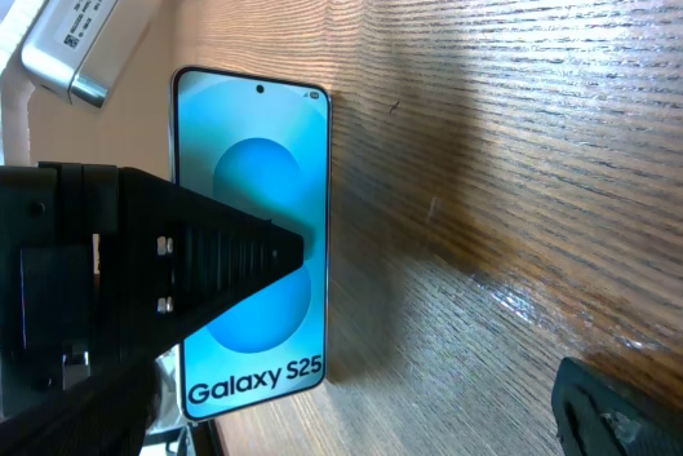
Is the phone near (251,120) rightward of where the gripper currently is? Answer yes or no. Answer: No.
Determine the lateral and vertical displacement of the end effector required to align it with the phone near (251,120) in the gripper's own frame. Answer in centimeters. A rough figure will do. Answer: Shift 4 cm left and 4 cm up.
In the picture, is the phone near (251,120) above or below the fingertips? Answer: The phone near (251,120) appears above the fingertips in the picture.
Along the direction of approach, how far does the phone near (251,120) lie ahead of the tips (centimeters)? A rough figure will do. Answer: Around 9 cm to go.
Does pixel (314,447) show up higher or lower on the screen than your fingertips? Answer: In the image, pixel (314,447) appears lower than the fingertips.
